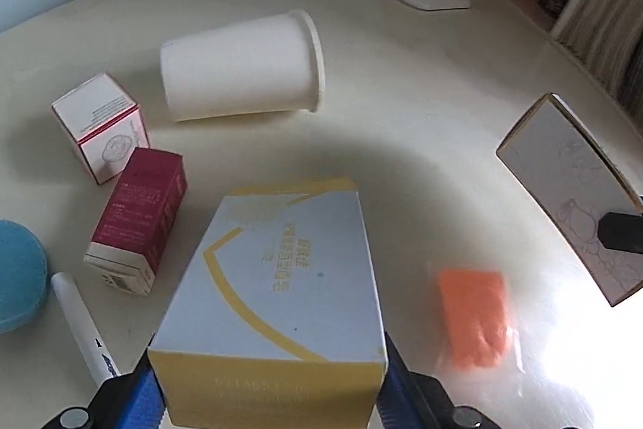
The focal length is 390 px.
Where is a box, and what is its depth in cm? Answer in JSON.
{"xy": [271, 339], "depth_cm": 9.1}
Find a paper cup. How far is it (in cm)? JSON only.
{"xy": [261, 65], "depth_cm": 19.2}
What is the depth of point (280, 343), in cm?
8.9
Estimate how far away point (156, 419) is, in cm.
9.4
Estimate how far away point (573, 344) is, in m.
0.190
